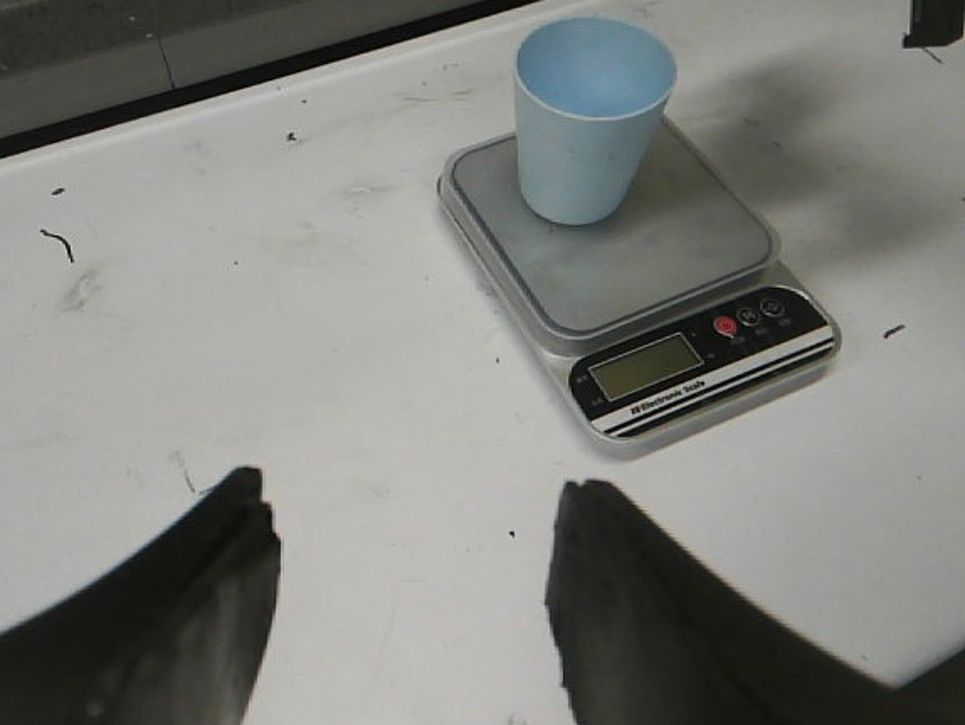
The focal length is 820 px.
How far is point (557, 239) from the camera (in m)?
0.44
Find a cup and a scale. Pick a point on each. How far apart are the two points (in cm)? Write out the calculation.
Cup: at (592, 78), depth ~ 42.3 cm
Scale: at (668, 322), depth ~ 42.3 cm
Difference in the image plane ~ 13.1 cm
Depth difference = 42.3 - 42.3 = 0.0 cm
Distance = sqrt(difference in the image plane**2 + depth difference**2) = sqrt(13.1**2 + 0.0**2) = 13.1 cm
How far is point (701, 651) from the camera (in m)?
0.08
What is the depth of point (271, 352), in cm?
44.2
